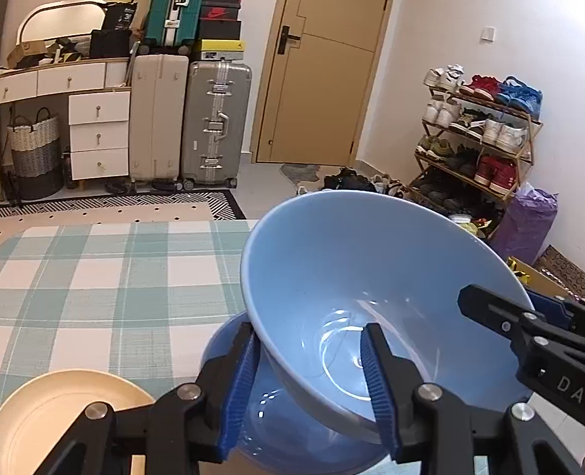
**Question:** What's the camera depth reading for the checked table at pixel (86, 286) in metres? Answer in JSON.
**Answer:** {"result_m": 0.49}

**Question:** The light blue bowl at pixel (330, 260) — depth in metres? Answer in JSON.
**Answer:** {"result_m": 0.21}

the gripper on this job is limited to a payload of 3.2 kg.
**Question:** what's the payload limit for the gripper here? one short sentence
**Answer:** the gripper's payload limit is 3.2 kg.

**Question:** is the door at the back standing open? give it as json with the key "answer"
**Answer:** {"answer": "no"}

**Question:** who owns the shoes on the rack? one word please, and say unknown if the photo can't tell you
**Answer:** unknown

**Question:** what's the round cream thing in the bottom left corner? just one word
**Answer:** plate

